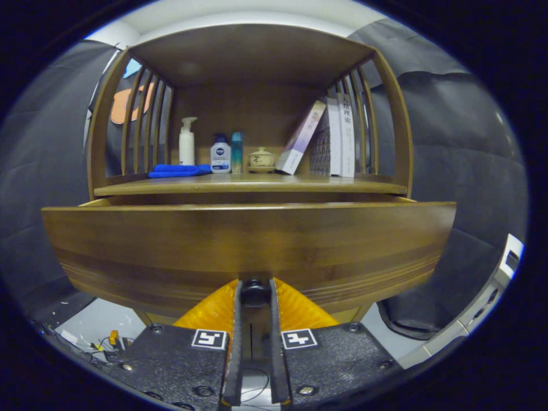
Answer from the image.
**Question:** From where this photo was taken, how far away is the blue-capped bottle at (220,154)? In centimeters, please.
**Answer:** around 56.5 cm

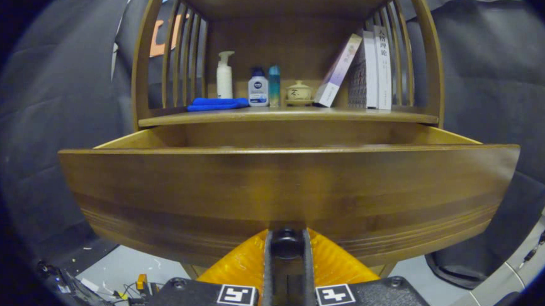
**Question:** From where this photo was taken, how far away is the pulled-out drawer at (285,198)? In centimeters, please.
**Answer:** around 14.5 cm

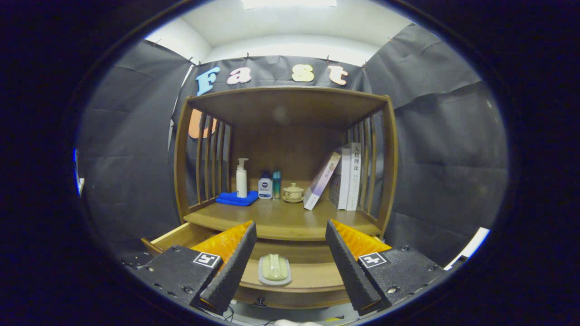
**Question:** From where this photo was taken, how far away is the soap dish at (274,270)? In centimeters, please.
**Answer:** around 24.2 cm

